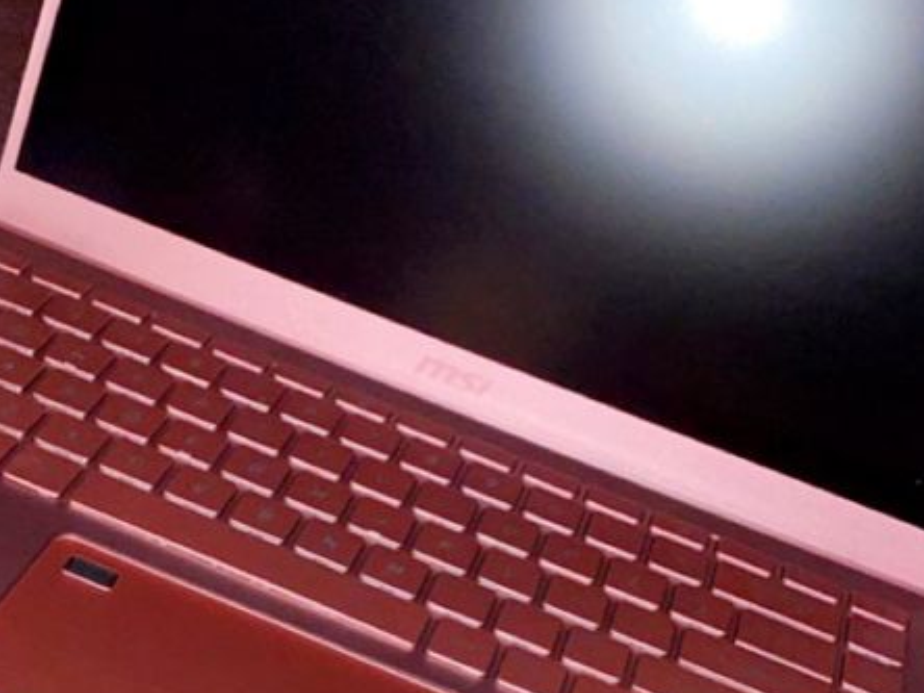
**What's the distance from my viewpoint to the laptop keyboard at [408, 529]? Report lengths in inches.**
24.7 inches

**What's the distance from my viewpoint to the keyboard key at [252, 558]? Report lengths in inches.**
23.8 inches

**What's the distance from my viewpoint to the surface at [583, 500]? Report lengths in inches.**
25.6 inches

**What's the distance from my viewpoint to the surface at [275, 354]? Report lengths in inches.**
26.0 inches

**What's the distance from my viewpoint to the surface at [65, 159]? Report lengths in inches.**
26.0 inches

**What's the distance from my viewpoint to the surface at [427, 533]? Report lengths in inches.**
24.7 inches

